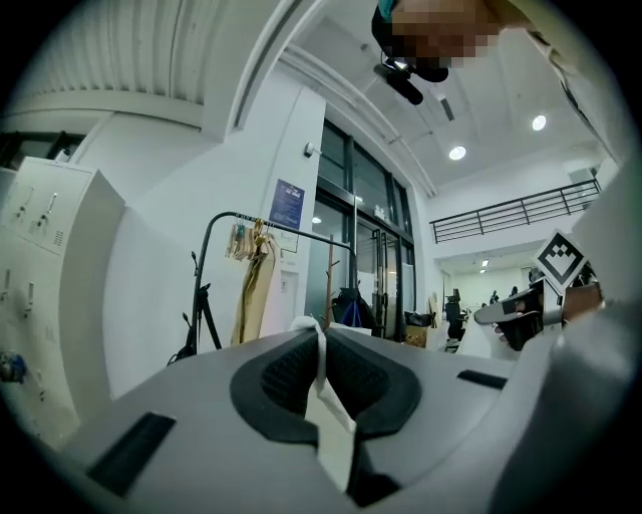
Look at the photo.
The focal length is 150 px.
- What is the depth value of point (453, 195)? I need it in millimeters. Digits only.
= 4322
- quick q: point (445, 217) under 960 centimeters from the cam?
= yes
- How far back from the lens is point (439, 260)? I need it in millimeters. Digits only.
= 4694
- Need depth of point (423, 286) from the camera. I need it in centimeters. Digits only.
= 356.6
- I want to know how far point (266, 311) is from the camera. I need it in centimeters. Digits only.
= 52.1
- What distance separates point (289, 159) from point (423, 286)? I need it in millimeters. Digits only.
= 4215
